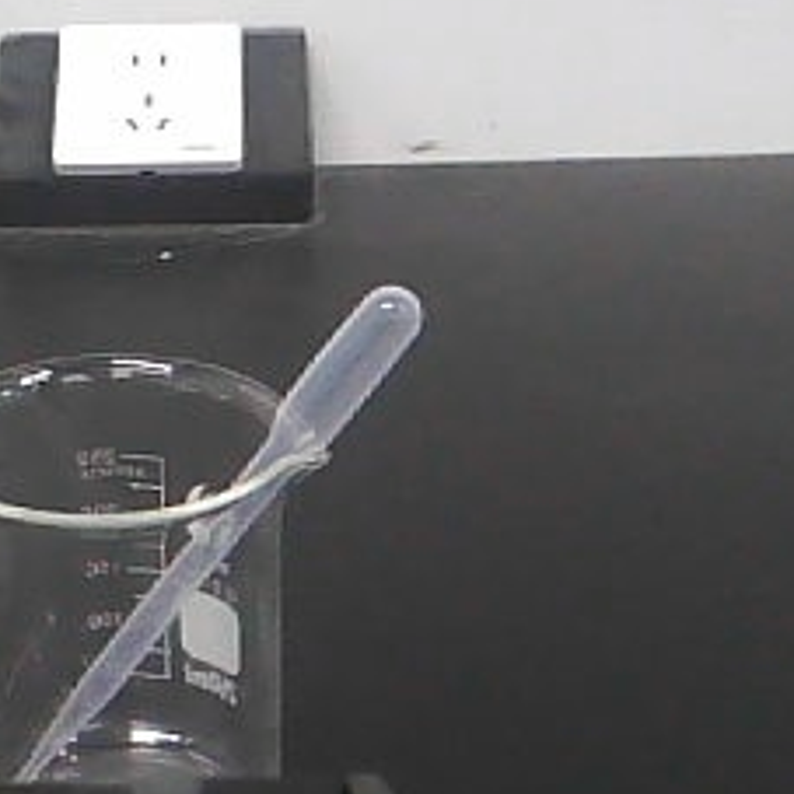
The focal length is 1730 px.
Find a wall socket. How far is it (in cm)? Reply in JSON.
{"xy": [145, 92], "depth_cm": 79.0}
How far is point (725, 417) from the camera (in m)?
0.571
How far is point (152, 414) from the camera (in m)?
0.379
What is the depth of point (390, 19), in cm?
82.2
